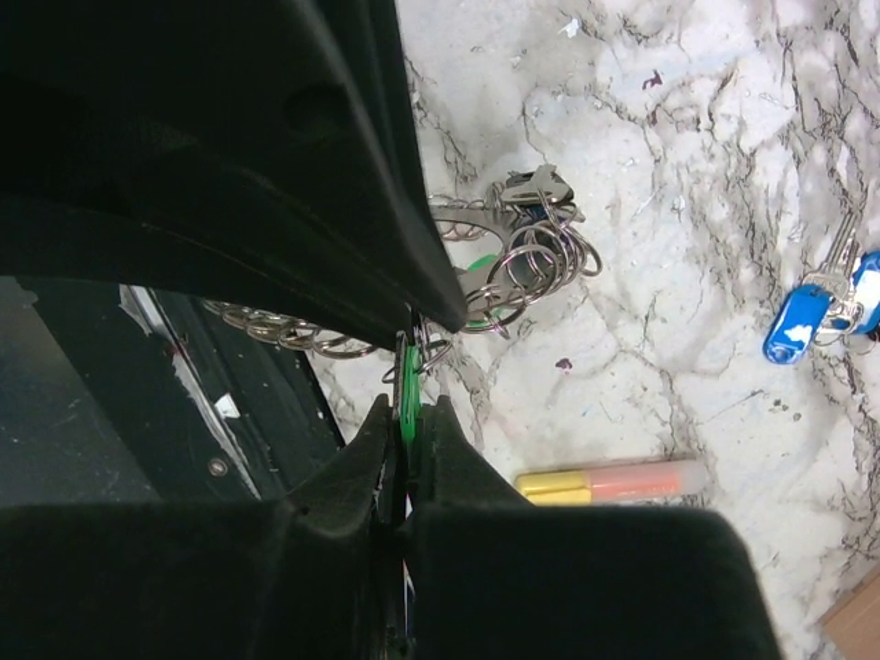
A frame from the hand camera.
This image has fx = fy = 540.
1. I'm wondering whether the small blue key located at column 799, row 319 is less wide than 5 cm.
Yes
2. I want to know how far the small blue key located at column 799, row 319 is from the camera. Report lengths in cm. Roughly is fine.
30
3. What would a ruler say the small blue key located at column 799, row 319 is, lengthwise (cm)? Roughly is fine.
5
